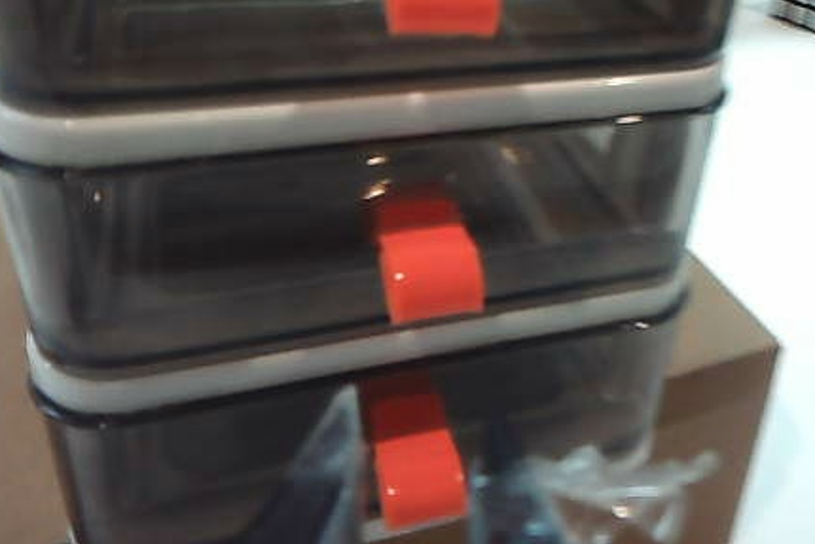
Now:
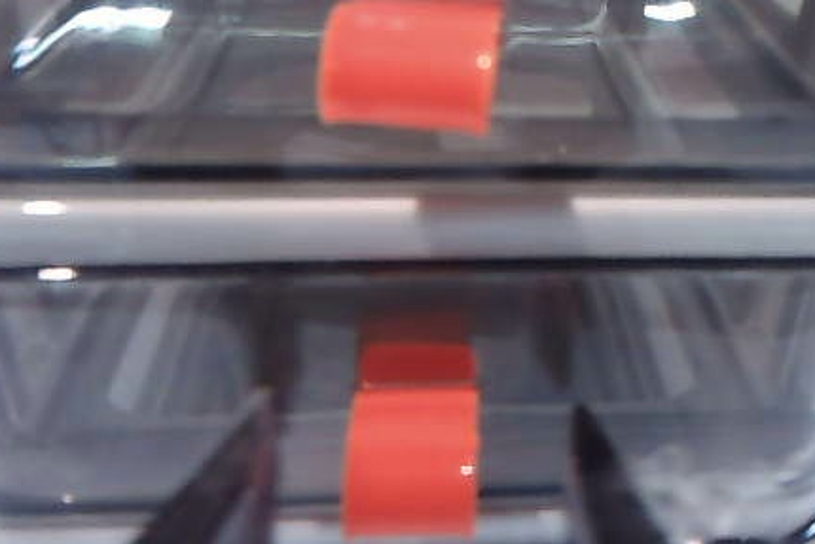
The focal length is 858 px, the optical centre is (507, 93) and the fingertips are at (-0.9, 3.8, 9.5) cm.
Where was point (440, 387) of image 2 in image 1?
[440, 225]
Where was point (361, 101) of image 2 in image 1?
[422, 15]
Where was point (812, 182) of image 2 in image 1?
[661, 63]
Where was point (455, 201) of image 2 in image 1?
[446, 92]
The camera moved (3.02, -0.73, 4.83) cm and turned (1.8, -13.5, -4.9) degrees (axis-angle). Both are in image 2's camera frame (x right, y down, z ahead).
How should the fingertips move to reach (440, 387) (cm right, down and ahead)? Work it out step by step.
In image 1: (440, 225)
Lens distortion: small
Without the rotation = (440, 225) rotated by (-1.8, 13.5, 4.9) degrees = (631, 256)
Parallax in x = 631 − 440 = 191 px
Pixels from centre = 631 − 507 = 124 px
Depth = (focal length × move right − pixels from centre × move ahead) / parallax = (858 × 3.02 − 124 × 4.83) / 191 = (2591.16 − 598.92) / 191 = 1992.24 / 191 = 10.4 cm
Right of the camera = (x − centre x) × depth / focal length = (440 − 507) × 10.4 / 858 = -0.8 cm
Down from the camera = (y − centre y) × depth / focal length = (387 − 93) × 10.4 / 858 = 3.6 cm
Offset = (right, down, depth) − fingertips = (-0.8, 3.6, 10.4) − (-0.9, 3.8, 9.5) = (0.1, -0.2, 0.9) cm
Between the fingers? maybe
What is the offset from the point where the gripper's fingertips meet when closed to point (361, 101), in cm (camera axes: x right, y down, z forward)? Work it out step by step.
In image 1: (422, 15)
Lens distortion: small
Without the rotation = (422, 15) rotated by (-1.8, 13.5, 4.9) degrees = (631, 44)
Parallax in x = 631 − 361 = 270 px
Pixels from centre = 631 − 507 = 124 px
Depth = (focal length × move right − pixels from centre × move ahead) / parallax = (858 × 3.02 − 124 × 4.83) / 270 = (2591.16 − 598.92) / 270 = 1992.24 / 270 = 7.4 cm
Right of the camera = (x − centre x) × depth / focal length = (361 − 507) × 7.4 / 858 = -1.3 cm
Down from the camera = (y − centre y) × depth / focal length = (101 − 93) × 7.4 / 858 = 0.1 cm
Offset = (right, down, depth) − fingertips = (-1.3, 0.1, 7.4) − (-0.9, 3.8, 9.5) = (-0.4, -3.7, -2.1) cm
Between the fingers? no
